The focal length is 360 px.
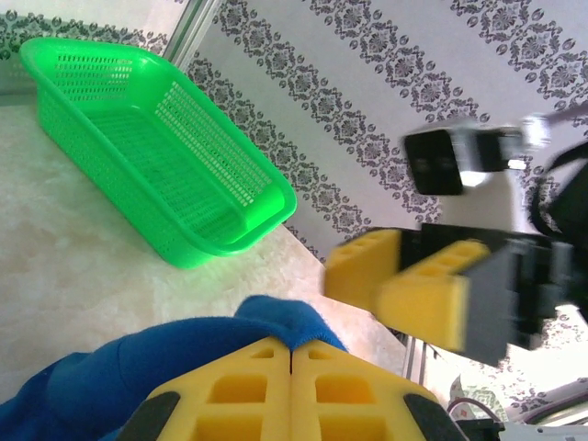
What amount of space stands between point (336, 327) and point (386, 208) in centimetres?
24.2

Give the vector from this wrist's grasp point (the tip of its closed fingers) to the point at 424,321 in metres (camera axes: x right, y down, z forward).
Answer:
(0.058, 0.008, 0.062)

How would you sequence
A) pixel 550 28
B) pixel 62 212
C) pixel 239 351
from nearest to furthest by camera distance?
pixel 239 351 < pixel 62 212 < pixel 550 28

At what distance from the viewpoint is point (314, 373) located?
0.07 metres

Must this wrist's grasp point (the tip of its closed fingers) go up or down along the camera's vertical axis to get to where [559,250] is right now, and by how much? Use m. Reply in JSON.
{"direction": "up", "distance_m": 0.021}

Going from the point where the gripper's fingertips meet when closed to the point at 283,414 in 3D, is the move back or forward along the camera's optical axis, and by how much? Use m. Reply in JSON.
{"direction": "back", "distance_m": 0.035}

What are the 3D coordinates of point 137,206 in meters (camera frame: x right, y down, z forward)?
(-0.182, -0.021, 0.436)

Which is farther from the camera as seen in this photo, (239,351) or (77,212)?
(77,212)

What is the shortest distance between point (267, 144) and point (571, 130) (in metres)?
0.50

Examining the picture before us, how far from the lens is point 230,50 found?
69.1 centimetres

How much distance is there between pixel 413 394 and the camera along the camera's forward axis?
6.3cm

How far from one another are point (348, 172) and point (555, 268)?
1.716ft

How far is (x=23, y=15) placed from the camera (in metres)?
0.46

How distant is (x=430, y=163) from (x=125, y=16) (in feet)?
1.91

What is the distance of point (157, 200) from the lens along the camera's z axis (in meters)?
0.40

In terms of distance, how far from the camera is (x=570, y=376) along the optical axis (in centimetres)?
64.8

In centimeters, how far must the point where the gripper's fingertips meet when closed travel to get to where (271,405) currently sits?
3.4

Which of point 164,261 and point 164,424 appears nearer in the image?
point 164,424

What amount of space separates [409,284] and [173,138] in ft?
1.89

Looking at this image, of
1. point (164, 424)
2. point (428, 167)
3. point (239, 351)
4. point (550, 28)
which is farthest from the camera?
point (550, 28)

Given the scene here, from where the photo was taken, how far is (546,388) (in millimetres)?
674

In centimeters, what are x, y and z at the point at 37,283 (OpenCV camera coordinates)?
(-25.2, 6.0, 36.0)

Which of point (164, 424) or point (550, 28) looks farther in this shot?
point (550, 28)

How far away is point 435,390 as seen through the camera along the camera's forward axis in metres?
0.64

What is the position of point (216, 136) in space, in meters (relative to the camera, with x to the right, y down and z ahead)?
(-0.123, -0.150, 0.621)

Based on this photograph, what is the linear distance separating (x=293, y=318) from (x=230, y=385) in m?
0.03

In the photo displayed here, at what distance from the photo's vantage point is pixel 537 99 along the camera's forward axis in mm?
533
